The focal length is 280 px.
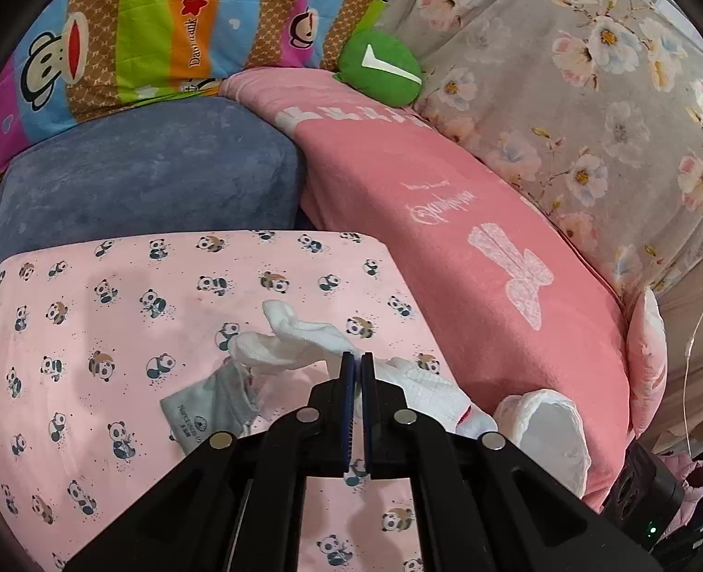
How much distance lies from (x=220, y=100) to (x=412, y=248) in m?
0.668

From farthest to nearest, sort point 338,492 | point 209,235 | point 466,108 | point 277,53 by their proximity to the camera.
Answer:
point 466,108, point 277,53, point 209,235, point 338,492

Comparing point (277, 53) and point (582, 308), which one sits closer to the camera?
point (582, 308)

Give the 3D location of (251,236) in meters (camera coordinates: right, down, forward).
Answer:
(-0.133, -0.065, 0.355)

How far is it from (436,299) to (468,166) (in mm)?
543

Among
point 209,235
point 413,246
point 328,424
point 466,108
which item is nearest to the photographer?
point 328,424

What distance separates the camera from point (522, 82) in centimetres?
62.2

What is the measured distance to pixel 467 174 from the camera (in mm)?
721

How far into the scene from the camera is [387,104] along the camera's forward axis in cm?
90.7

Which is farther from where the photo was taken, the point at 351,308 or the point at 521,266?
the point at 521,266

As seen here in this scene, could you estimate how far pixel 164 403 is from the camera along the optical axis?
19.7 cm

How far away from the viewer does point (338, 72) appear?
0.846 metres

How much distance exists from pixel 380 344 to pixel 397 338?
0.027 m

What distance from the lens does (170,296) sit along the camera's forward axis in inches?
10.24

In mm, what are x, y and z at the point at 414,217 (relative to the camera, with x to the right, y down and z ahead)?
(106, -116, 460)

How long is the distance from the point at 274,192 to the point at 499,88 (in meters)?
0.825

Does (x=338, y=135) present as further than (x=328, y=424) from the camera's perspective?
Yes

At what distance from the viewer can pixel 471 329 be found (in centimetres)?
44.3

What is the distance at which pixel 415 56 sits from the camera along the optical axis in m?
0.837

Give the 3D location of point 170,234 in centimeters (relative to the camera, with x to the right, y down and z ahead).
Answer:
(-23.4, -6.6, 30.7)

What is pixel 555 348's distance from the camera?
406 mm

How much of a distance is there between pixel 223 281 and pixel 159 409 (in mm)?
158

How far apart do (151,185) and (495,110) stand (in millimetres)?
1024
